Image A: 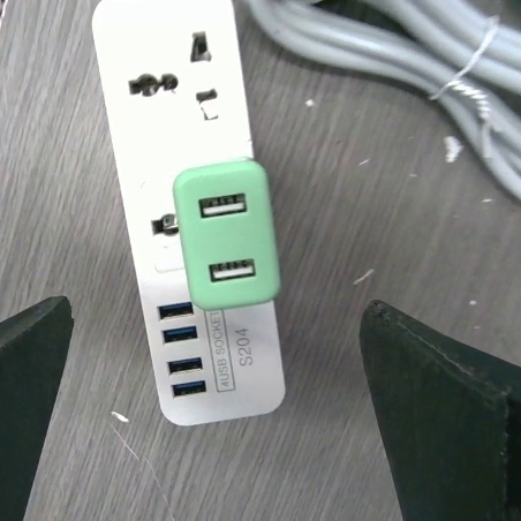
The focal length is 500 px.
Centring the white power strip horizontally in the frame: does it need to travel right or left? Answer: Right
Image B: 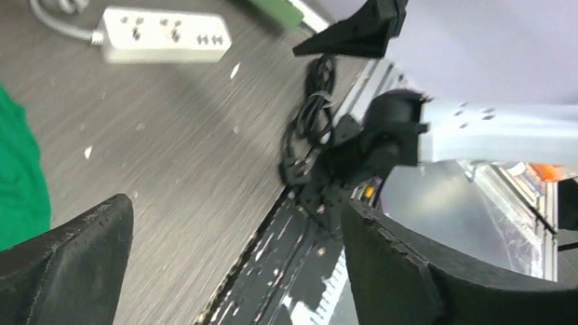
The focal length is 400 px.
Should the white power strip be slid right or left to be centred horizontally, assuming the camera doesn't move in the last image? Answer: Right
